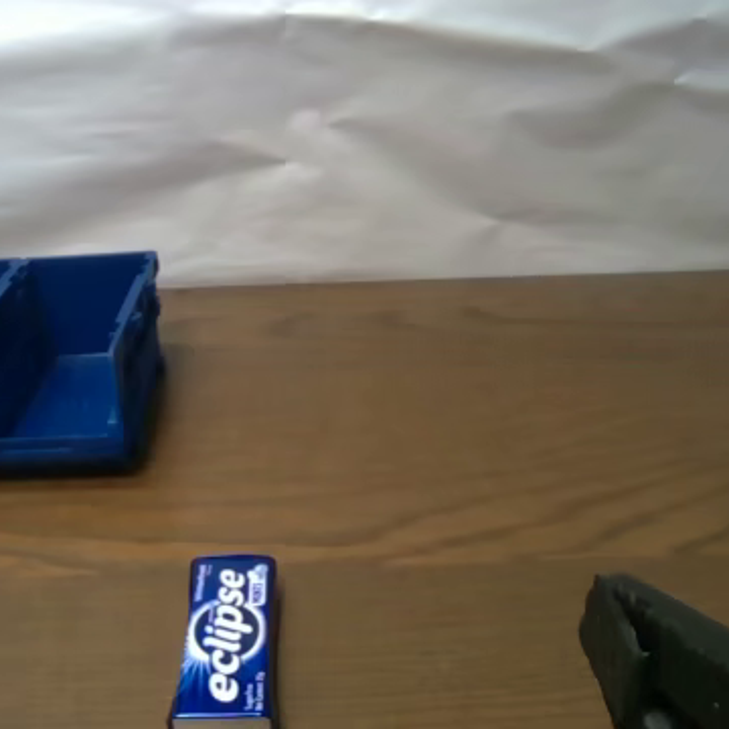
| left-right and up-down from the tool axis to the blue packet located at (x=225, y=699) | left: 1 inch and down: 5 inches |
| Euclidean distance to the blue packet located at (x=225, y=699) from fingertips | 6 inches |
